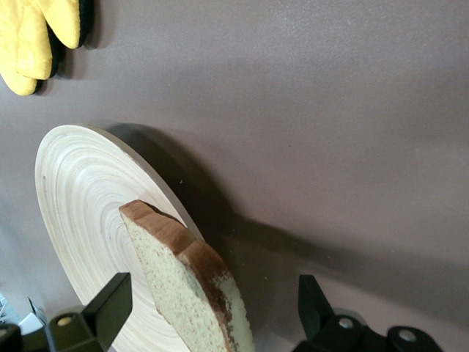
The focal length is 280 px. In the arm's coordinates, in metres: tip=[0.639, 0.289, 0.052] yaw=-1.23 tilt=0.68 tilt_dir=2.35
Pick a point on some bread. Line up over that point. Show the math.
Bread: at (196, 293)
Going straight down, the gripper lands at: (217, 280)
Offset right in the picture ~ -0.006 m
Offset up in the picture ~ -0.003 m
Picture right, in the arm's axes = (cos(yaw), sin(yaw)) = (cos(-1.23), sin(-1.23)) = (0.334, -0.942)
Picture up, in the arm's axes = (-sin(yaw), cos(yaw)) = (0.942, 0.334)
Move = offset right * picture right + offset up * picture up = -0.006 * (0.334, -0.942) + (-0.003) * (0.942, 0.334) = (-0.005, 0.005) m
Target = tip + move = (0.639, 0.289) + (-0.005, 0.005) = (0.634, 0.294) m
Length of the move = sqrt((-0.005)**2 + 0.005**2) = 0.007 m
Lined up already (within 0.02 m)? 0.007 < 0.02, so yes
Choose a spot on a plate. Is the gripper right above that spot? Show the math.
Plate: at (90, 174)
Going straight down, the gripper lands at: (217, 280)
Offset right in the picture ~ -0.182 m
Offset up in the picture ~ 0.018 m
Picture right, in the arm's axes = (cos(yaw), sin(yaw)) = (cos(-1.23), sin(-1.23)) = (0.334, -0.942)
Picture up, in the arm's axes = (-sin(yaw), cos(yaw)) = (0.942, 0.334)
Move = offset right * picture right + offset up * picture up = -0.182 * (0.334, -0.942) + 0.018 * (0.942, 0.334) = (-0.044, 0.177) m
Target = tip + move = (0.639, 0.289) + (-0.044, 0.177) = (0.595, 0.466) m
Length of the move = sqrt((-0.044)**2 + 0.177**2) = 0.182 m
Lined up (within 0.02 m)? 0.182 >= 0.02, so no
